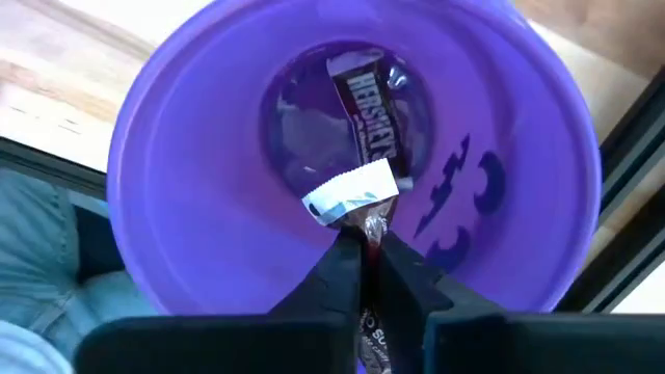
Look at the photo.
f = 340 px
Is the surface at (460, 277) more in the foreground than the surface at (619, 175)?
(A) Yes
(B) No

(A)

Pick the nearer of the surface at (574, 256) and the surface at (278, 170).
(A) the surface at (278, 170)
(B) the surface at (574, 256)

(B)

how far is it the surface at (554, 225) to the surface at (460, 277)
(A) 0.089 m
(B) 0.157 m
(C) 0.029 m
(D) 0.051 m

(D)

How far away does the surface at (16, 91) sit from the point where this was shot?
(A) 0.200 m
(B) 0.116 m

(A)

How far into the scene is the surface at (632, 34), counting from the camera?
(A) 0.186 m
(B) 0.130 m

(A)

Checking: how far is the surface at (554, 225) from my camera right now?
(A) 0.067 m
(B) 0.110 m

(B)

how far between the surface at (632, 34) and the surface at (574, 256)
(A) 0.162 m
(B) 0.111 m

(A)

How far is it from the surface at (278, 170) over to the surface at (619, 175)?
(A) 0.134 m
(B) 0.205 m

(B)

